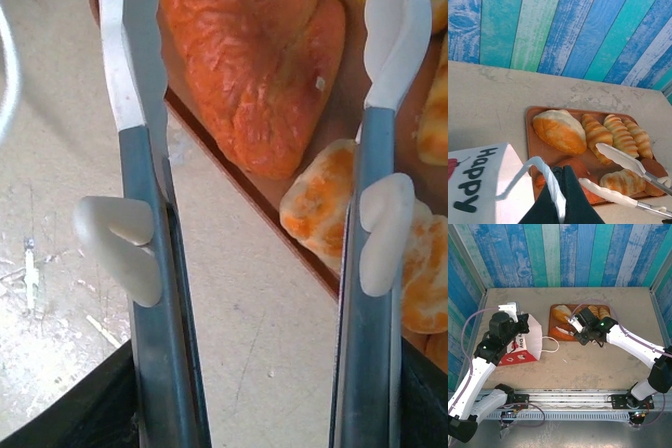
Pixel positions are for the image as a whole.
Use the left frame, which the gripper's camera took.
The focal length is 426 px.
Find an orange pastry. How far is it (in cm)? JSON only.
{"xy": [248, 54], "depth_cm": 20.4}
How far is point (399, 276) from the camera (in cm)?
7.5
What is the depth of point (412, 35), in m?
0.089
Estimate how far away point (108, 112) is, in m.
0.238
